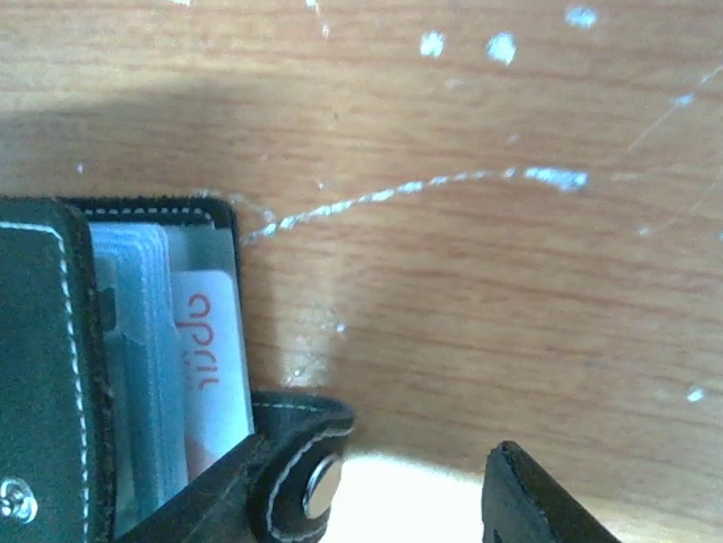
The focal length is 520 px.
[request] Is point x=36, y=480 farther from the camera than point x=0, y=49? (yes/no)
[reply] No.
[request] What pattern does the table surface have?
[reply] wood grain
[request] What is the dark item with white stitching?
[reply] a wallet or card holder
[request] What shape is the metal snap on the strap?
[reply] round
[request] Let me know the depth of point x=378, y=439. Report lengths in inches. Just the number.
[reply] 4.2
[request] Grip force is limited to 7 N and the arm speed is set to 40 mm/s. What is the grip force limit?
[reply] 7 N
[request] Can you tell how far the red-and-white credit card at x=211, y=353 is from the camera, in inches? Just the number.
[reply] 3.9
